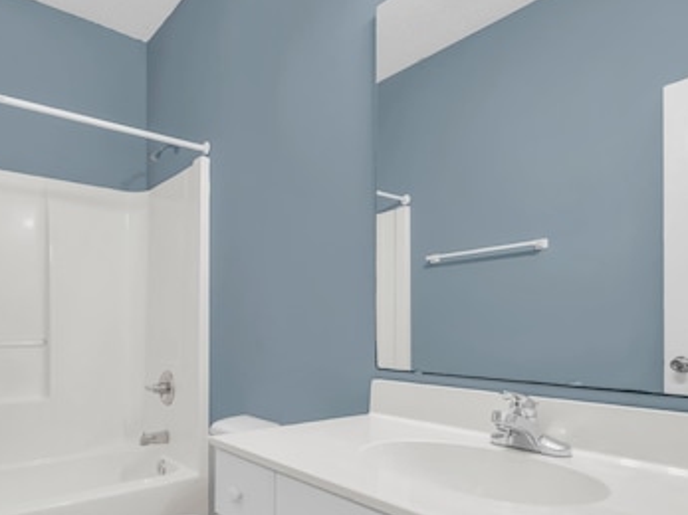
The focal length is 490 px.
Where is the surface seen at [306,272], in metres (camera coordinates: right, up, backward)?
(-0.14, -0.06, -1.62)

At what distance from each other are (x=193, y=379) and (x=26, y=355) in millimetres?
884

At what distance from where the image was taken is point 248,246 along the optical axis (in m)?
1.88

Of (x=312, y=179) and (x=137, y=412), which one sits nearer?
(x=312, y=179)

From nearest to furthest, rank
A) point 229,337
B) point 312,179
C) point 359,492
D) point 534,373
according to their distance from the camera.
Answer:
1. point 359,492
2. point 534,373
3. point 312,179
4. point 229,337

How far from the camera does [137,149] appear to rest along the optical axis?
267cm

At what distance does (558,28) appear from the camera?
46.6 inches

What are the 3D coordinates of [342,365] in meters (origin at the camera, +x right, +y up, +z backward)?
(-0.02, -0.34, -1.47)

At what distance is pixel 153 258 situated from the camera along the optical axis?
2.45 meters

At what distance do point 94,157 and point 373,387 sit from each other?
204 cm

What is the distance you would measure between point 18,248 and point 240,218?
1167mm

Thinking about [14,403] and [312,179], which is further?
[14,403]

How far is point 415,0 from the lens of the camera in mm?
1405

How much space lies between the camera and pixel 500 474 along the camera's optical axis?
988 mm

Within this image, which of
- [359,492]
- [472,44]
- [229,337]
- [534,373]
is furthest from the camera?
[229,337]

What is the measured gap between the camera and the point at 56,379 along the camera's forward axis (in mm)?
2140

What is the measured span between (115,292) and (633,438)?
2284 millimetres

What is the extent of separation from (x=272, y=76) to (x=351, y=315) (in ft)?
3.14

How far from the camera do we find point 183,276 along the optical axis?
7.12 ft

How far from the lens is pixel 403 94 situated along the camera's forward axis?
1416mm

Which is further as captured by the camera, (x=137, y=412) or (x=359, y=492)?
(x=137, y=412)

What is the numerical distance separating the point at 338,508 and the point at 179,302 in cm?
165

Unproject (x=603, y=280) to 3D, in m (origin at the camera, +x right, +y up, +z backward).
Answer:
(0.48, -0.06, -1.05)
